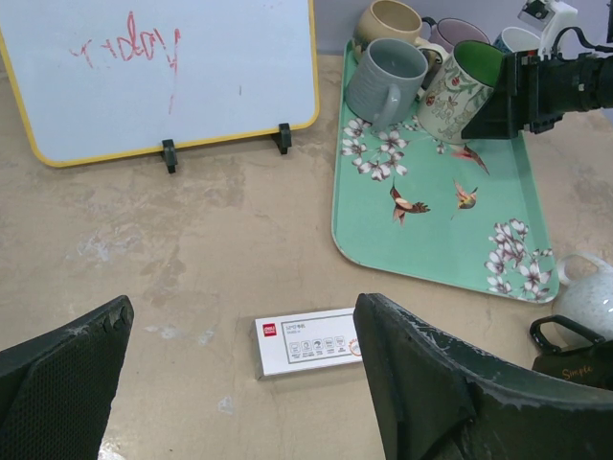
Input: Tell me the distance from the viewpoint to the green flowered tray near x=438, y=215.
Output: 557 mm
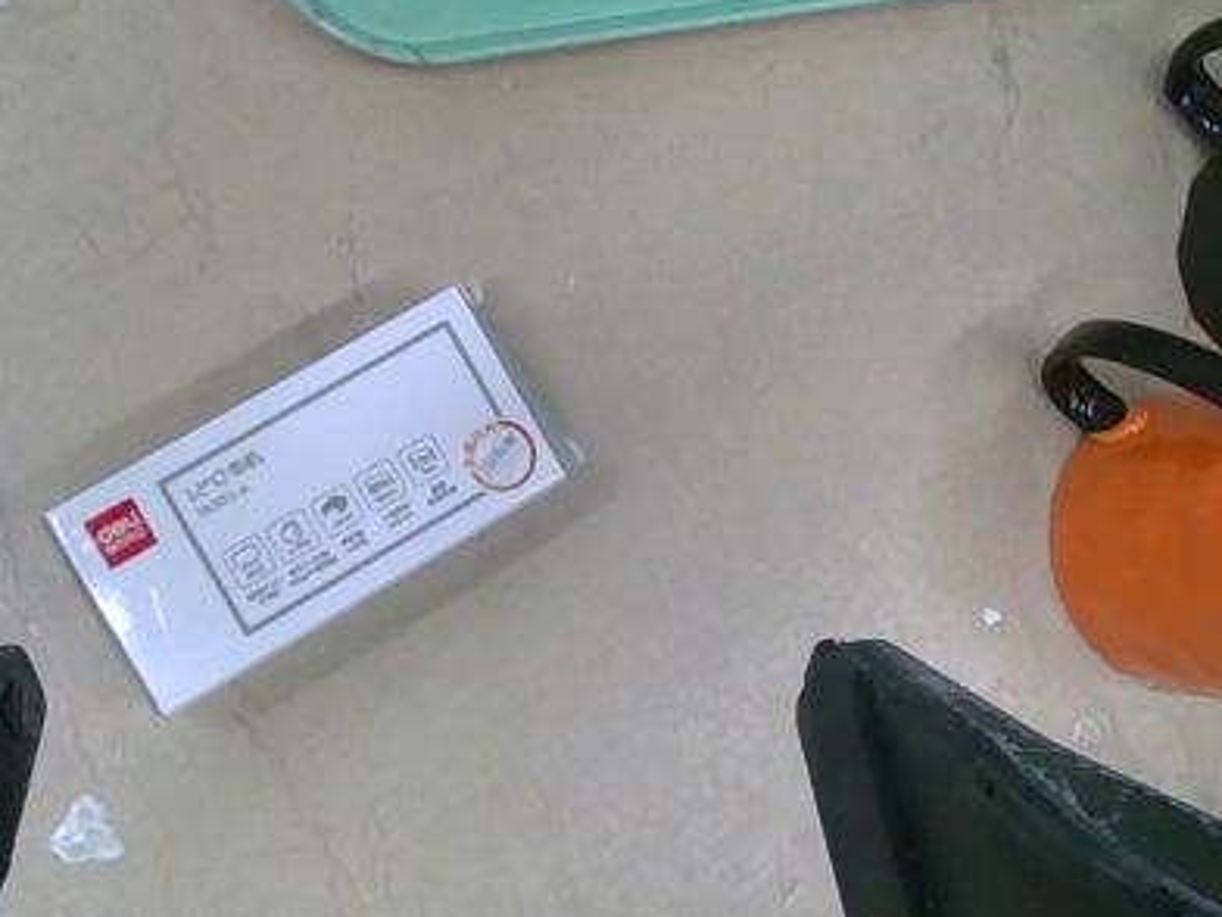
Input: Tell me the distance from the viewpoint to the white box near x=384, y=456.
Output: 318 mm
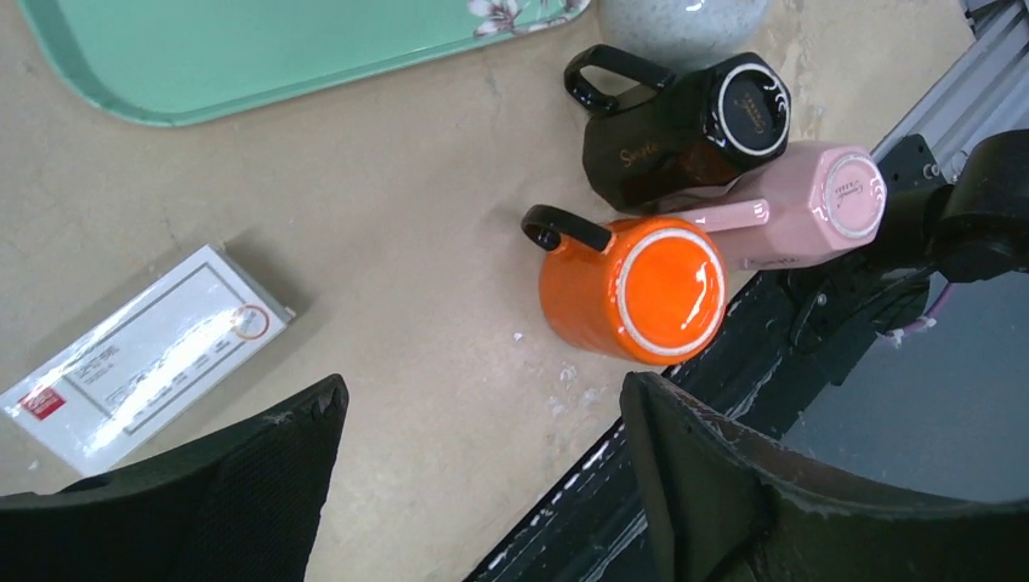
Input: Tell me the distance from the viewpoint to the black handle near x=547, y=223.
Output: 295 mm
